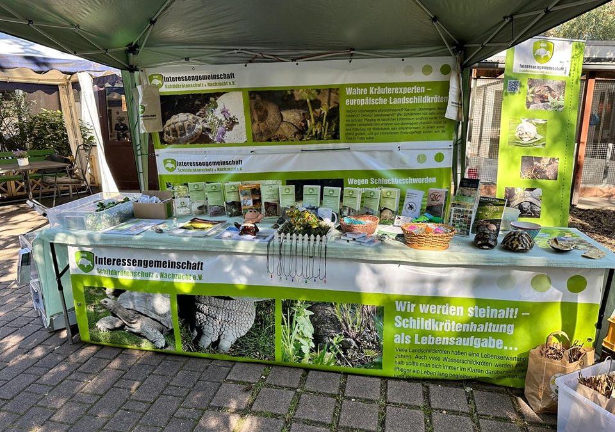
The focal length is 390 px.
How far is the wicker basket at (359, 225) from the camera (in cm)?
267.2
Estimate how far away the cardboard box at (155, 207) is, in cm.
323.4
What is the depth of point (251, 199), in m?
3.248
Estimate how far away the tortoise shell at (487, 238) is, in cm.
244.9
